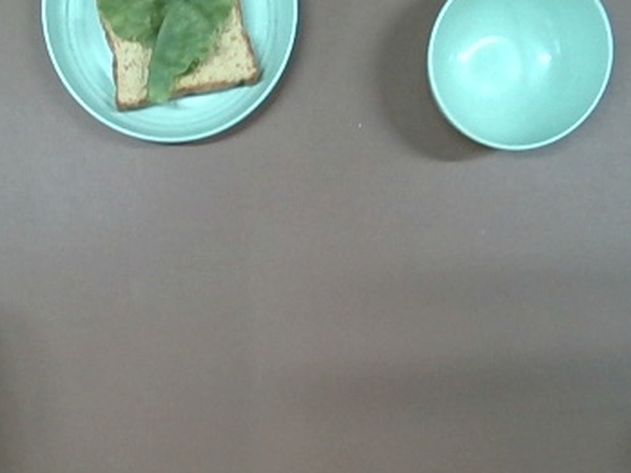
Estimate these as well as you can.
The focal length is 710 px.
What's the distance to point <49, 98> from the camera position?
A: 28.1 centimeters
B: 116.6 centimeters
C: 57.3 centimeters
C: 57.3 centimeters
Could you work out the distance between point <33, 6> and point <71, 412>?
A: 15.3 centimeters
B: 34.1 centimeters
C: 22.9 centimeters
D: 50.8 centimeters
B: 34.1 centimeters
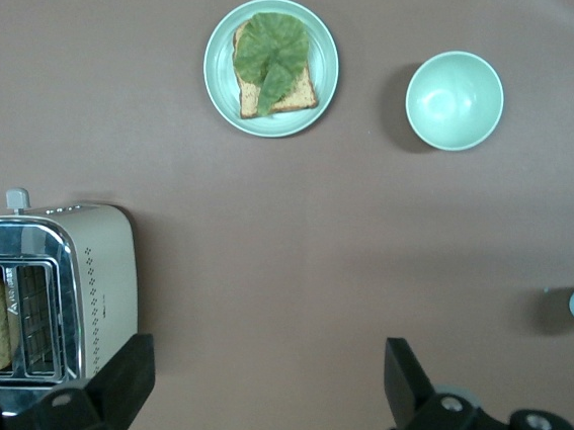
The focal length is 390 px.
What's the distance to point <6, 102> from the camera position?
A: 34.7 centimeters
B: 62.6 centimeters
B: 62.6 centimeters
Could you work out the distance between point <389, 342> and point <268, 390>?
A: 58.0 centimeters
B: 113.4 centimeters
A: 58.0 centimeters
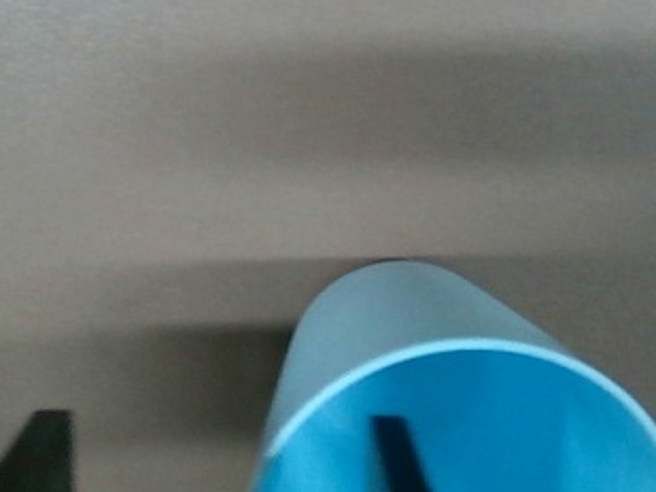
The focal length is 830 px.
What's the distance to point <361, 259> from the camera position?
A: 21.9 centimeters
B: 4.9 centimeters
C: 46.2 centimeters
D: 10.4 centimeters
A: 21.9 centimeters
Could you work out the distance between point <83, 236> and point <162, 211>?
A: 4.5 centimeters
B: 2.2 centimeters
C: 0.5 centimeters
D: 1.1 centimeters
B: 2.2 centimeters
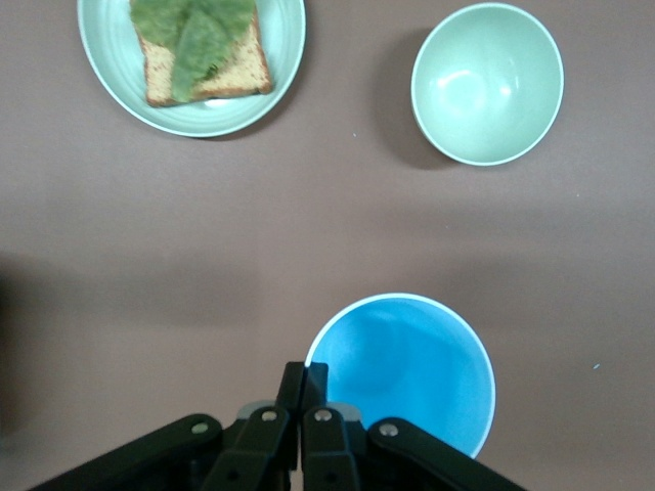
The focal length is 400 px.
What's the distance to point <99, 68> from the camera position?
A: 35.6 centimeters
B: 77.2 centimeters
A: 35.6 centimeters
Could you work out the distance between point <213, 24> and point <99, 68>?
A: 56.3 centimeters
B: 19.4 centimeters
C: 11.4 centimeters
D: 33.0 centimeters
C: 11.4 centimeters
